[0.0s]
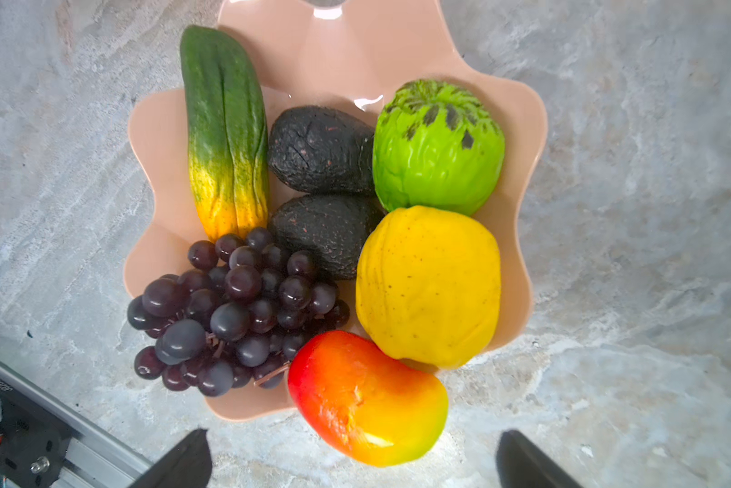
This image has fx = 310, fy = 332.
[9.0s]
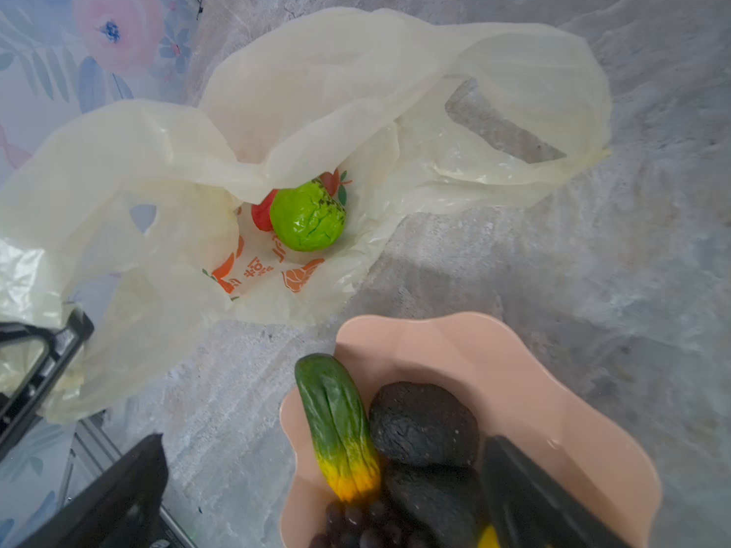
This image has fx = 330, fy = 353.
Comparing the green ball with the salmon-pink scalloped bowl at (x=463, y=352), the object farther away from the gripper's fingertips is the green ball.
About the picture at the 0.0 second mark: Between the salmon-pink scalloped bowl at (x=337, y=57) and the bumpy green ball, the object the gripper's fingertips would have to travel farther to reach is the salmon-pink scalloped bowl.
